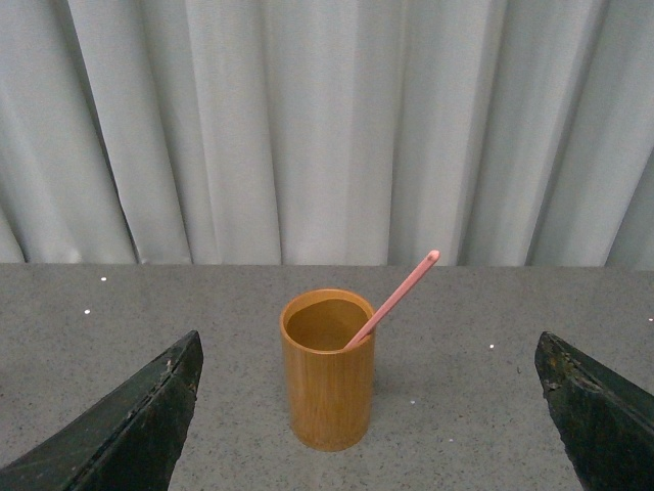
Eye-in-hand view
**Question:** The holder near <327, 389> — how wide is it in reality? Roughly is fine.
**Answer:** 7 cm

